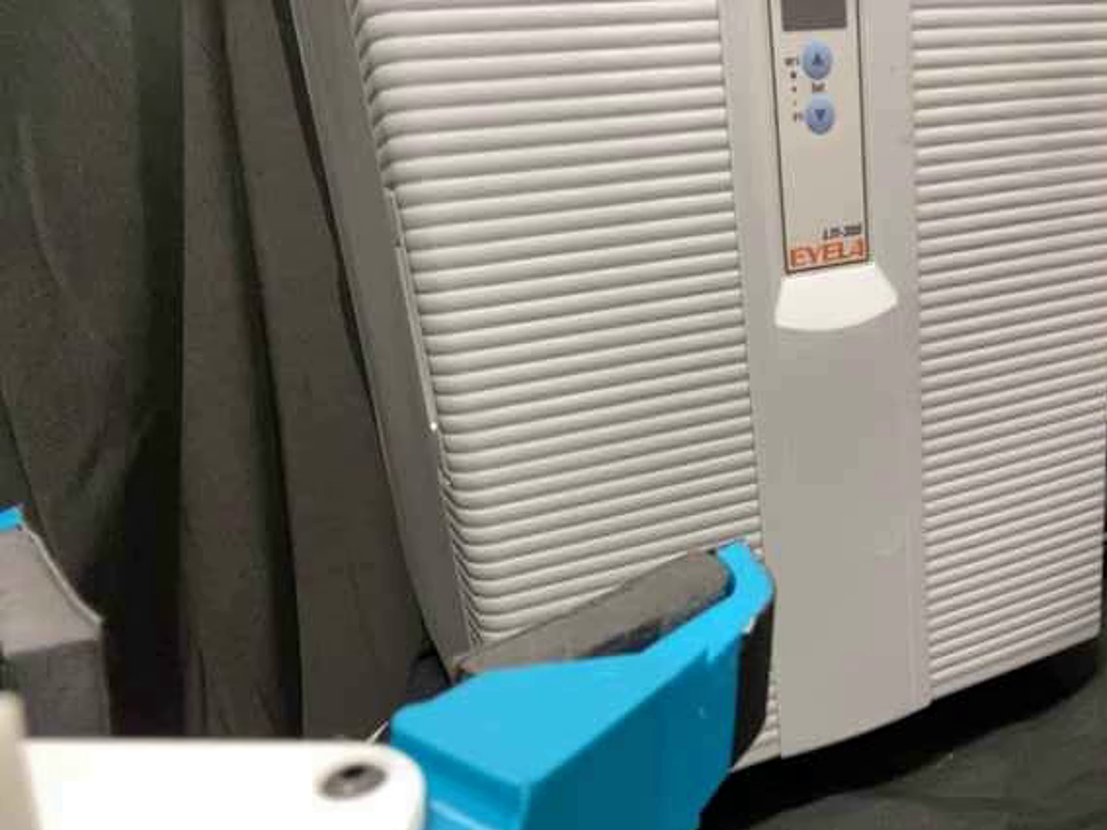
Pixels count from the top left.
> What's the actual width across the pale crescent at column 836, row 299?
Roughly 0.9 inches.
> Guess how far the button panel at column 820, row 118 is from the lens.
Close to 12.3 inches.
